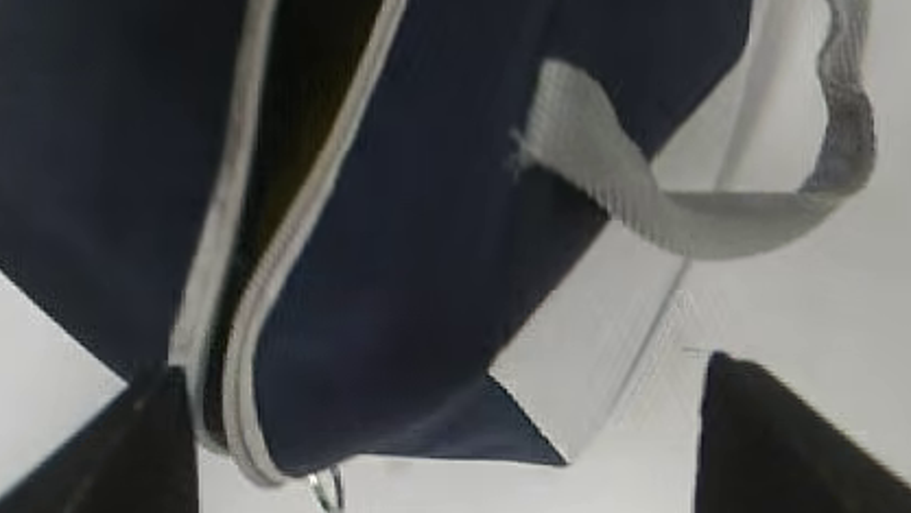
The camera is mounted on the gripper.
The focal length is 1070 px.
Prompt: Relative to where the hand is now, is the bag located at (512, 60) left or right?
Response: Right.

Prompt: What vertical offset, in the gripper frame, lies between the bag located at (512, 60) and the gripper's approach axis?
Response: 2.5 centimeters up.

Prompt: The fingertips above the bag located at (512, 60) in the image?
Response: No.

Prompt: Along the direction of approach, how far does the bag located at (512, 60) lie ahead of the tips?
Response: ~6.8 centimeters.

